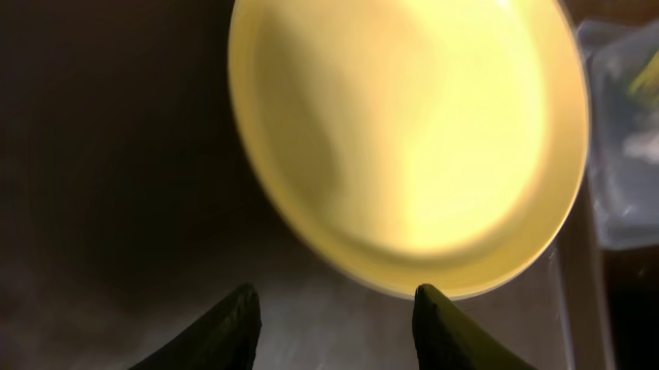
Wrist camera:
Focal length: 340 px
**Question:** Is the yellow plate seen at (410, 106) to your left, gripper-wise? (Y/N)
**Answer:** N

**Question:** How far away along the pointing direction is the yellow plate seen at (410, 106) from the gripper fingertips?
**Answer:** Approx. 9.2 cm.

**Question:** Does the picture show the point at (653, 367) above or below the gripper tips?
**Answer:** Below.

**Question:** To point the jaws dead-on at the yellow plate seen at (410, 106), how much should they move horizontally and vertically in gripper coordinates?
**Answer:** 3.9 cm to the right, 3.5 cm up.

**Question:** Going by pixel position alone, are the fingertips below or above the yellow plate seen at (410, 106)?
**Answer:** Below.

